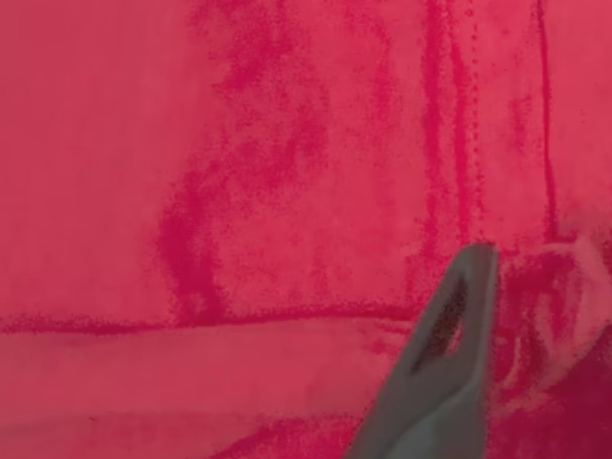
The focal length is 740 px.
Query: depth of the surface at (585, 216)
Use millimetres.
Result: 111
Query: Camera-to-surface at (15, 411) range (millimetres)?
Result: 149
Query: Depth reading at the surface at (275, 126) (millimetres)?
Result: 136
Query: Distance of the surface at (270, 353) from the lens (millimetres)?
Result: 130
